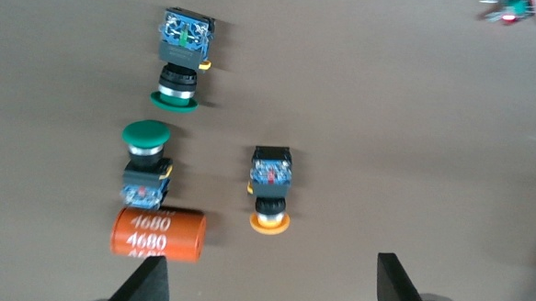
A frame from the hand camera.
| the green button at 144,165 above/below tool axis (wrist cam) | Up by 15 millimeters. |
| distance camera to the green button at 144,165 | 317 millimeters. |
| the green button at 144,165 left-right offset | Left by 126 millimeters. |
